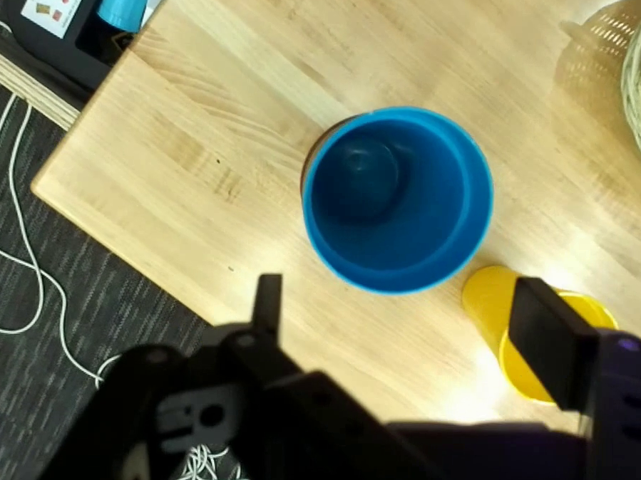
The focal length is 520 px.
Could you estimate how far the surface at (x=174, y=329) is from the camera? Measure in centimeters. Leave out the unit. 151.9
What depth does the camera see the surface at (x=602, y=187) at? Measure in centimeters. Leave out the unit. 48.4
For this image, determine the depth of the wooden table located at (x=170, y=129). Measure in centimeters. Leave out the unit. 45.9
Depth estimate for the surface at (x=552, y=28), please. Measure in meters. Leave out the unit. 0.456
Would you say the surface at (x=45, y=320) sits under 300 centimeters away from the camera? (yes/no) Yes.
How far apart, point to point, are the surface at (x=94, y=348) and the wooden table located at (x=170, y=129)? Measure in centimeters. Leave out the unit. 126.1
